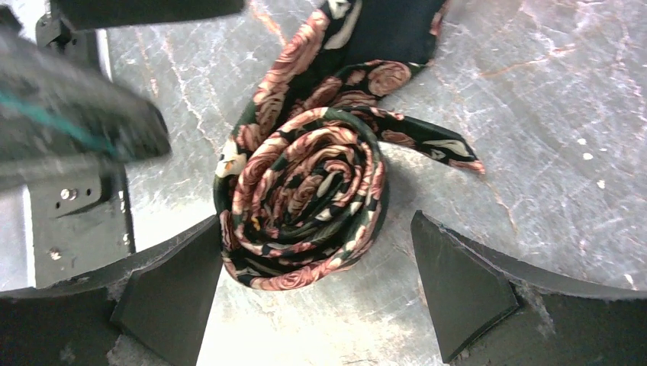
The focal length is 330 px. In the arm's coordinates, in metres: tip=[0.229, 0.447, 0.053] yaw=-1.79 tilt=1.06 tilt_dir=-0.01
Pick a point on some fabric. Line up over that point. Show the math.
Fabric: pixel (302, 183)
Where the gripper would land: (318, 221)
Error right in the image ≈ -0.005 m
Error up in the image ≈ 0.017 m
Image right, in the arm's axes = (cos(yaw), sin(yaw)) = (cos(-1.79), sin(-1.79)) = (-0.217, -0.976)
Image up, in the arm's axes = (-sin(yaw), cos(yaw)) = (0.976, -0.217)
Move = error right * image right + error up * image up = -0.005 * (-0.217, -0.976) + 0.017 * (0.976, -0.217) = (0.018, 0.001) m
Goal = tip + move = (0.229, 0.447) + (0.018, 0.001) = (0.247, 0.448) m
Distance to move = sqrt(0.018^2 + 0.001^2) = 0.018 m
Already lined up (within 0.02 m)? 0.018 < 0.02, so yes
